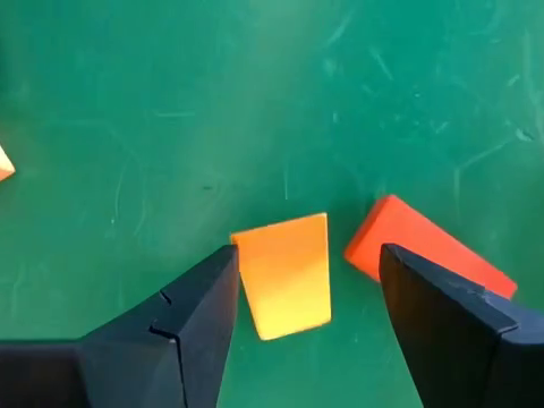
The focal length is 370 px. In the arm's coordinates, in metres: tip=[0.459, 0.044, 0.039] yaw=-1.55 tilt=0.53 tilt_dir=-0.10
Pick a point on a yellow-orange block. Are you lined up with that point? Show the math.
Yellow-orange block: at (281, 248)
Going straight down, the gripper lands at: (312, 262)
Gap right in the picture ≈ -0.010 m
Gap up in the picture ≈ 0.004 m
Picture right, in the arm's axes = (cos(yaw), sin(yaw)) = (cos(-1.55), sin(-1.55)) = (0.021, -1.000)
Picture up, in the arm's axes = (-sin(yaw), cos(yaw)) = (1.000, 0.021)
Move = gap right × picture right + gap up × picture up = -0.010 × (0.021, -1.000) + 0.004 × (1.000, 0.021) = (0.004, 0.010) m
Target = tip + move = (0.459, 0.044) + (0.004, 0.010) = (0.463, 0.054) m
Distance to move = √(0.004² + 0.010²) = 0.011 m
Lined up (within 0.02 m)? 0.011 < 0.02, so yes
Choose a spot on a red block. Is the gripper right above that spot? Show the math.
Red block: at (394, 224)
Going straight down, the gripper lands at: (312, 262)
Gap right in the picture ≈ 0.030 m
Gap up in the picture ≈ 0.013 m
Picture right, in the arm's axes = (cos(yaw), sin(yaw)) = (cos(-1.55), sin(-1.55)) = (0.021, -1.000)
Picture up, in the arm's axes = (-sin(yaw), cos(yaw)) = (1.000, 0.021)
Move = gap right × picture right + gap up × picture up = 0.030 × (0.021, -1.000) + 0.013 × (1.000, 0.021) = (0.014, -0.030) m
Target = tip + move = (0.459, 0.044) + (0.014, -0.030) = (0.473, 0.014) m
Distance to move = √(0.014² + (-0.030)²) = 0.033 m
Lined up (within 0.02 m)? 0.033 ≥ 0.02, so no
